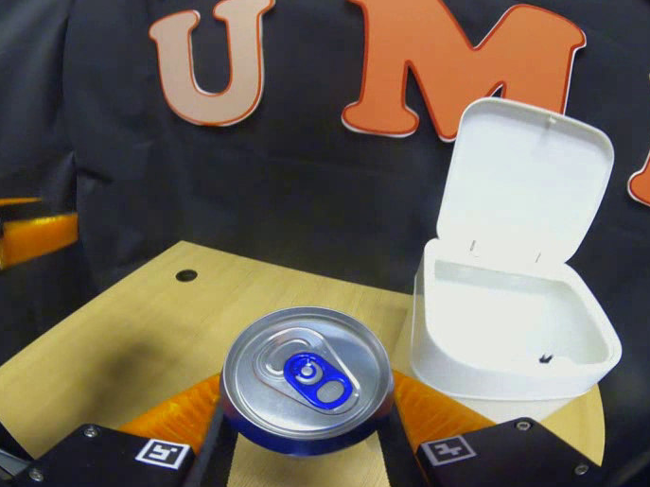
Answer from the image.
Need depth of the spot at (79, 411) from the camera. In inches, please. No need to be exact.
12 inches or so.
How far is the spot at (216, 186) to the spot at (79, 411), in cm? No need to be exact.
60 centimeters
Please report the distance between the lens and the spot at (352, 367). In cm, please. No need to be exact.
It's about 11 centimeters away.
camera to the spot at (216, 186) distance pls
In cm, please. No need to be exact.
The camera is 64 centimeters from the spot at (216, 186).
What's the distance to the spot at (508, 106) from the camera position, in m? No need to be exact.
The depth is 0.23 meters.
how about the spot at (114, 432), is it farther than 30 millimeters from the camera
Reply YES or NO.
YES
